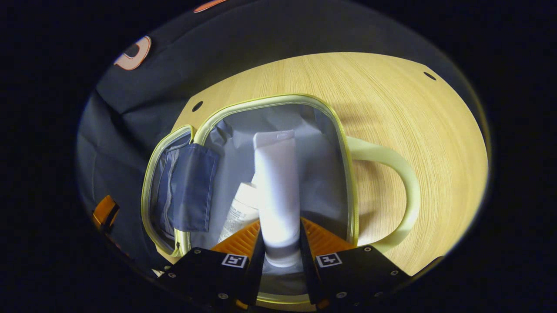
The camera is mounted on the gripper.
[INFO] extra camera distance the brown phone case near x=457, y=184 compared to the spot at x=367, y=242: not in frame
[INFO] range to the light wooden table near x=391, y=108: 6.8 in
